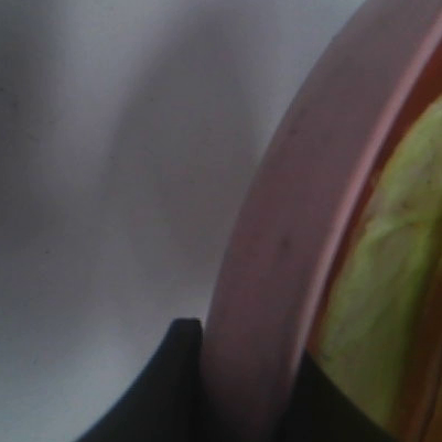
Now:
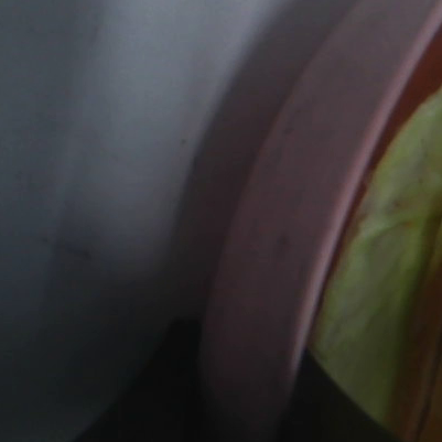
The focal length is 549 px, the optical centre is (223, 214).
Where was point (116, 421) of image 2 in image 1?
on the gripper
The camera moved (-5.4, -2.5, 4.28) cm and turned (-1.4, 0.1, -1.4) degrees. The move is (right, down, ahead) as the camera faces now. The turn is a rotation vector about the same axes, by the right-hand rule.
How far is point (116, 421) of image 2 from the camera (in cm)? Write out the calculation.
Same point in image 1: it moves with the camera, so can't triangulate
Depth by eye ≈ 7.7 cm
